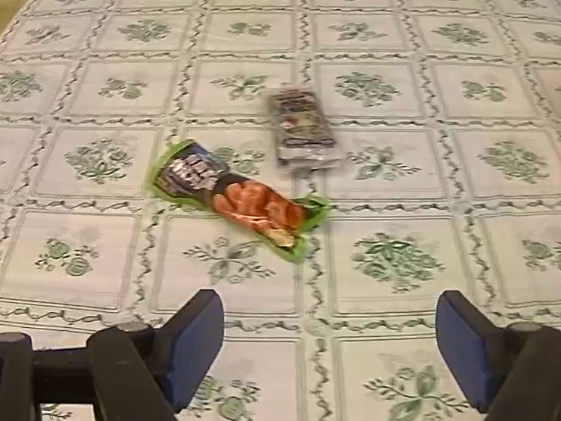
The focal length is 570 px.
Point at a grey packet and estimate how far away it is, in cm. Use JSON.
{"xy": [306, 134], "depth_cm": 37.5}
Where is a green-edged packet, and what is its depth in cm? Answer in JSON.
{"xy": [242, 202], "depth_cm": 32.6}
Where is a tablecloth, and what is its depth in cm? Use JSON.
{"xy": [424, 49], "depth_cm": 49.4}
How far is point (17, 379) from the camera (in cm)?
7.3
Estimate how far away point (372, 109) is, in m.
0.435
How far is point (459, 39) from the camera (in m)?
0.511
